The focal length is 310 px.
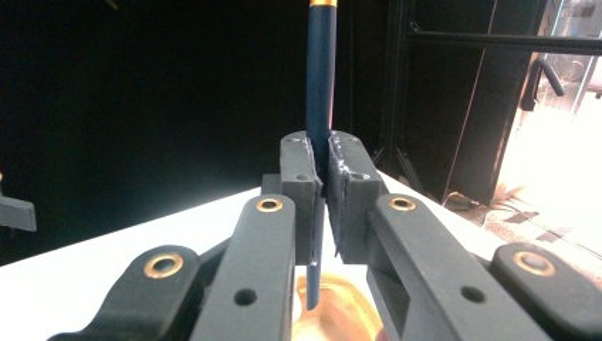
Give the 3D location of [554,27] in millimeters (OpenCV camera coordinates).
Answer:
(890, -499, 1075)

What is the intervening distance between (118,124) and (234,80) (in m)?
0.391

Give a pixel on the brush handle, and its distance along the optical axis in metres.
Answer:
(320,85), 0.099 metres

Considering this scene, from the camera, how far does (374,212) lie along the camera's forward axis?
0.076 m

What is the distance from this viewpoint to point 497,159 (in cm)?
128.6

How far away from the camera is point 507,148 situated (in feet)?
4.135

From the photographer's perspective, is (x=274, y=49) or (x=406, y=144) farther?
(x=406, y=144)

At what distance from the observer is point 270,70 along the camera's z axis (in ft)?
3.657

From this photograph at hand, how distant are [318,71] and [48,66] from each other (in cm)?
100.7

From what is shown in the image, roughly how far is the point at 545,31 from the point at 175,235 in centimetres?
133.4

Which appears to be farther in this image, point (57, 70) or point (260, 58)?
point (260, 58)

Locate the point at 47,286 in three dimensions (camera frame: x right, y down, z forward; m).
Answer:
(-0.262, 0.120, 0.318)

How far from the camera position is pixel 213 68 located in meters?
1.016

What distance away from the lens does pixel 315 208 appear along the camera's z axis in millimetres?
90

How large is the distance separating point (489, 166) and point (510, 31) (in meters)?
0.543

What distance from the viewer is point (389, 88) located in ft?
4.445

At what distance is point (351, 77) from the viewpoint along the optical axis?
4.213 ft

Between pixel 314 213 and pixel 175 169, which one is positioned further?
pixel 175 169
